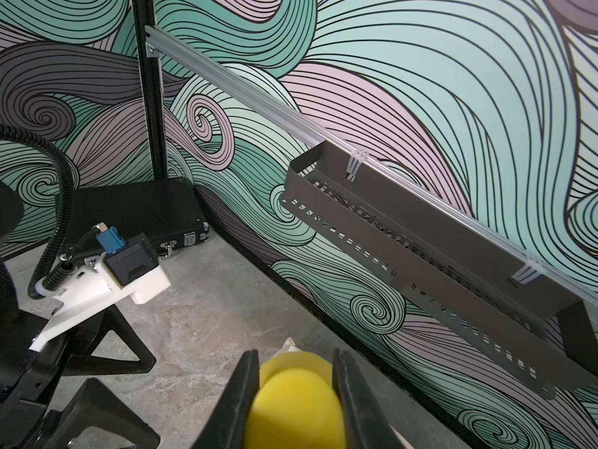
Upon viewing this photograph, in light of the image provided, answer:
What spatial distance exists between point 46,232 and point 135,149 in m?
0.28

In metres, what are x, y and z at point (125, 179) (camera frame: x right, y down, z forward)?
(-0.509, -0.124, 0.722)

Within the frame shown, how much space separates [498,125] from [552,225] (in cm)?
14.6

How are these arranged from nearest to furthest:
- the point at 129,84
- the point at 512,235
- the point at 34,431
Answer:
the point at 34,431 < the point at 512,235 < the point at 129,84

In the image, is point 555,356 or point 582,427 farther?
point 582,427

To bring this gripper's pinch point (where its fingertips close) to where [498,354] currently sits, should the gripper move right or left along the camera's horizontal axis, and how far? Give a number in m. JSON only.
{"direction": "right", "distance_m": 0.241}

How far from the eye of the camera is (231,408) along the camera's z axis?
0.07 meters

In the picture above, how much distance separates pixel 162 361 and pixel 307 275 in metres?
0.35

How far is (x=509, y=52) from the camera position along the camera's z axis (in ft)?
0.96

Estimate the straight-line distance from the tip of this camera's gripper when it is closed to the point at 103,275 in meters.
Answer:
0.18

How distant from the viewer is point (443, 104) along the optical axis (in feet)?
1.13

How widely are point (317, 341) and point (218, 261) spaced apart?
316mm

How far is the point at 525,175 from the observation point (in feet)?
1.09

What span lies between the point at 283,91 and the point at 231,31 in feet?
0.48

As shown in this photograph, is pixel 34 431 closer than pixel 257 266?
Yes

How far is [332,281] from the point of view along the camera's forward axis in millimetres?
615

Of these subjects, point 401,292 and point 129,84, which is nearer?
point 401,292

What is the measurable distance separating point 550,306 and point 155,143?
90.7 centimetres

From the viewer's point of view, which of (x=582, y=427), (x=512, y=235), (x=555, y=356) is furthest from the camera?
(x=582, y=427)

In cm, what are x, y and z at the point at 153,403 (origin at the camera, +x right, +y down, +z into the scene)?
(-25.6, 29.1, 43.6)

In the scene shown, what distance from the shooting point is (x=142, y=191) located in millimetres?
664

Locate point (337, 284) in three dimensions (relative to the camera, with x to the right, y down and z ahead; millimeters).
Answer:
(94, 136, 611)

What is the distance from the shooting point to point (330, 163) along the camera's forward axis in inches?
17.01

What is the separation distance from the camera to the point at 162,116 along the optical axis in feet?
2.23

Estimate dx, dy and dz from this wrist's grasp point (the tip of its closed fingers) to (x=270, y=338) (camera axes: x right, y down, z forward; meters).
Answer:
(-0.064, 0.192, 0.476)

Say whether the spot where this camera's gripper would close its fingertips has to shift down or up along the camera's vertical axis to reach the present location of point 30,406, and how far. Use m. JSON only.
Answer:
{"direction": "down", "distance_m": 0.052}

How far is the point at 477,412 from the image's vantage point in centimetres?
54.6
